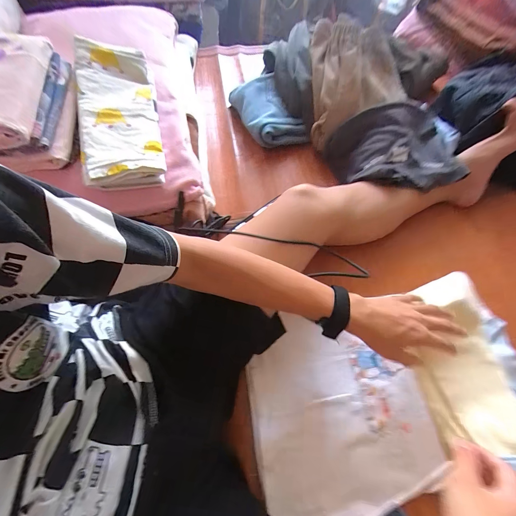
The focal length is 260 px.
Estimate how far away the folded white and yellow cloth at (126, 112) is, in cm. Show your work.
Endpoints: (113, 44), (123, 189)
Actual size ≈ 26.6 cm
Apparent size = √((123 − 113)² + (189 − 44)²) = 145 px
Depth = focal length × actual size / apparent size = 260 × 26.6 / 145 = 47.7 cm
